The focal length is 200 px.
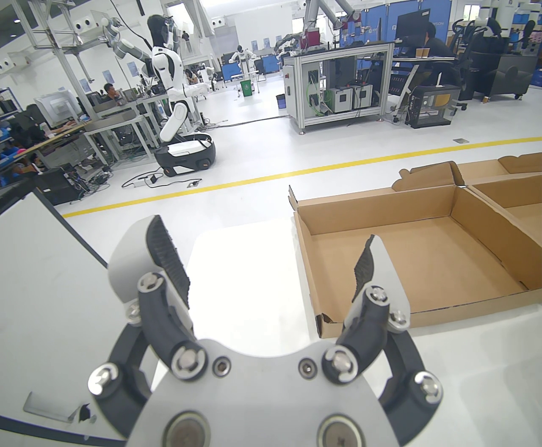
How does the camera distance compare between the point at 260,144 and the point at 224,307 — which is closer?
the point at 224,307

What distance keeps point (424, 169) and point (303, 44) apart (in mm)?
3086

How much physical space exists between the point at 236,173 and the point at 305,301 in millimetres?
2118

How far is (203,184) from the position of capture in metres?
2.220

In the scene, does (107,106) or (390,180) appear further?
(107,106)

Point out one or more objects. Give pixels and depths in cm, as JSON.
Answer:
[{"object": "open cardboard box", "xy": [424, 257], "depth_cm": 33.4}]

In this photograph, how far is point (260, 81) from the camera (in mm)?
5989

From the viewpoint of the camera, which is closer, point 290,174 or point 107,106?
point 290,174

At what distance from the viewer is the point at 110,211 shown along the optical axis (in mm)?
2170

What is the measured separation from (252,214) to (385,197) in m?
1.335

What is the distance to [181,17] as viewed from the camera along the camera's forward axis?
14.090ft

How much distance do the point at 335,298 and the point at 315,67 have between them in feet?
10.301

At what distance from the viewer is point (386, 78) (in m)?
2.537

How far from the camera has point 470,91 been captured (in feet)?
9.070

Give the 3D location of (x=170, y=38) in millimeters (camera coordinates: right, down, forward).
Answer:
(-929, -1859, 1877)

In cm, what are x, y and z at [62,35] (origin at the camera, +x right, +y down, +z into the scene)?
(-318.0, -301.2, 271.2)

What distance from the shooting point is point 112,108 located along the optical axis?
9.970 ft

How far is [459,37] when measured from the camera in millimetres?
2471
